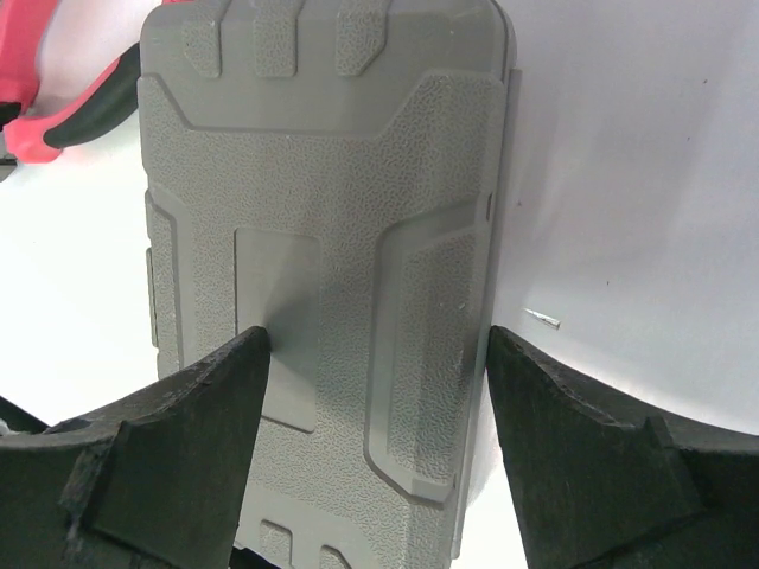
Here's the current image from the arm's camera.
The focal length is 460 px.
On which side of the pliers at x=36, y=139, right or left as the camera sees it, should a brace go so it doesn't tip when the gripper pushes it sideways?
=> Left
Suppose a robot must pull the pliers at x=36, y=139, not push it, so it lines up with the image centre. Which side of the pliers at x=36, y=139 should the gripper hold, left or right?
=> Right
